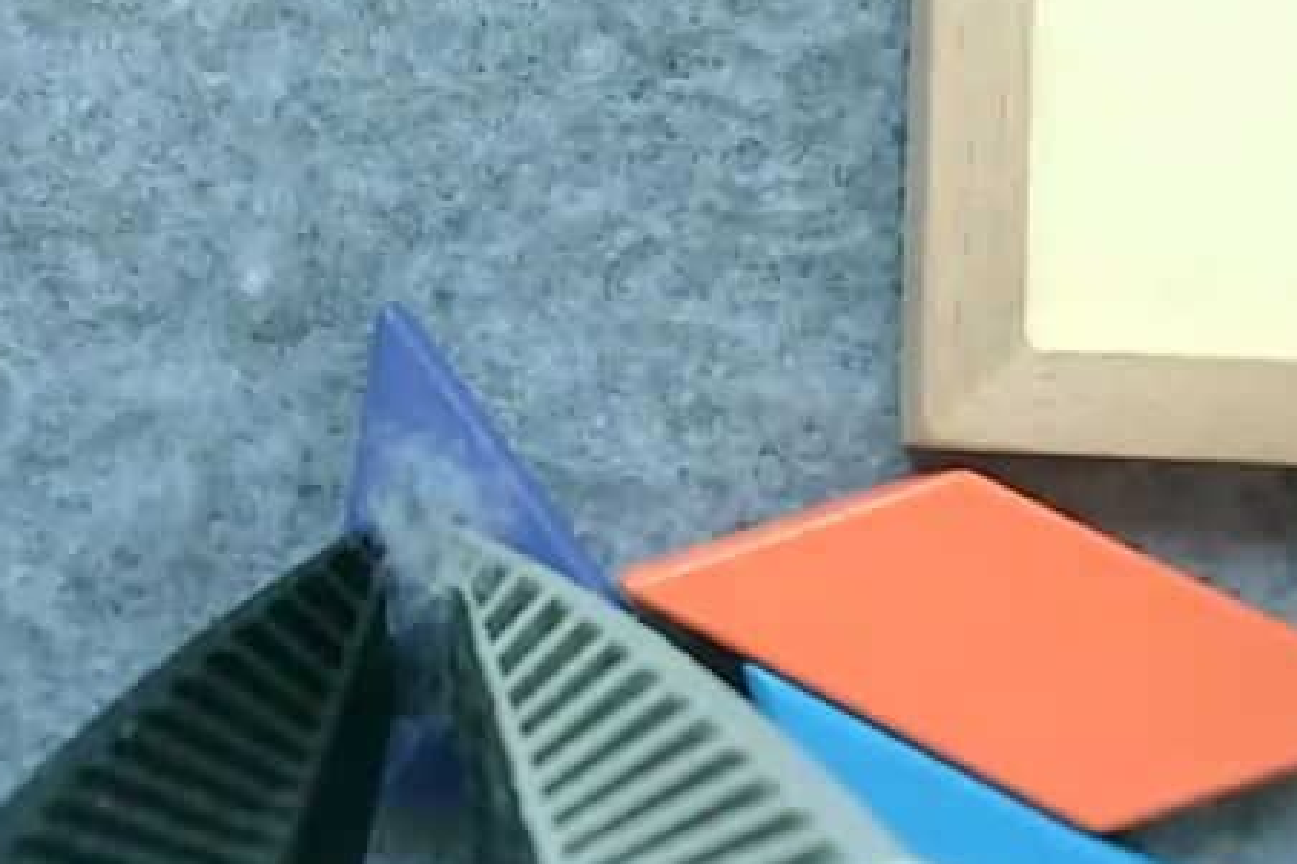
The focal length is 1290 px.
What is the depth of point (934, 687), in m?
0.119
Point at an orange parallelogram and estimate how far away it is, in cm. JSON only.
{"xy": [1083, 675], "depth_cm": 11.8}
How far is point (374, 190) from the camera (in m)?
0.134
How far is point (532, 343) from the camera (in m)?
0.132
